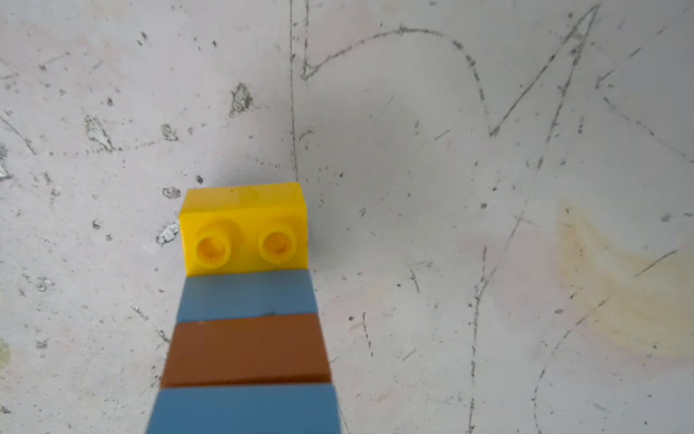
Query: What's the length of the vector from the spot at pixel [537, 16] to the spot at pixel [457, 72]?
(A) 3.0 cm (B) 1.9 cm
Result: (A) 3.0 cm
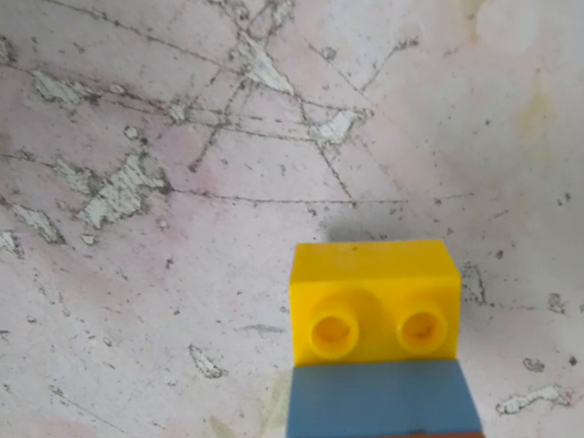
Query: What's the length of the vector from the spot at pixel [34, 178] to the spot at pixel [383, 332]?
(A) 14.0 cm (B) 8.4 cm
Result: (A) 14.0 cm
